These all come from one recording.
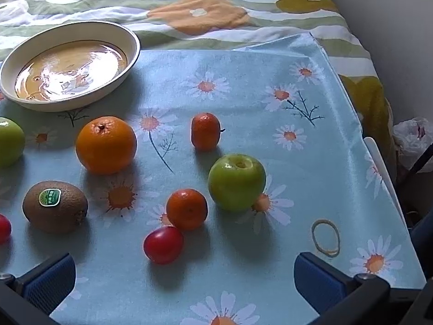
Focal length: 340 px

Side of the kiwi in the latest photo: left.
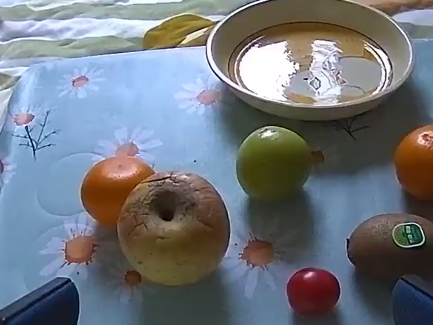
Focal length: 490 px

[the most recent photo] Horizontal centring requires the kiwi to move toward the left.
